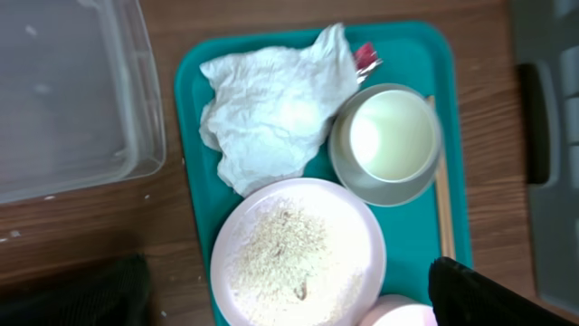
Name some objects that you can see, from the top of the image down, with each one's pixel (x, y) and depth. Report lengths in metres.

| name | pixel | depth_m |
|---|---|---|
| gray plastic crate | [546, 32] | 0.330 |
| teal tray | [414, 55] | 0.338 |
| red foil wrapper | [366, 58] | 0.285 |
| clear plastic container | [80, 104] | 0.274 |
| crumpled white napkin | [271, 109] | 0.266 |
| white cup | [385, 146] | 0.245 |
| wooden chopsticks | [441, 185] | 0.352 |
| white plate | [327, 195] | 0.315 |

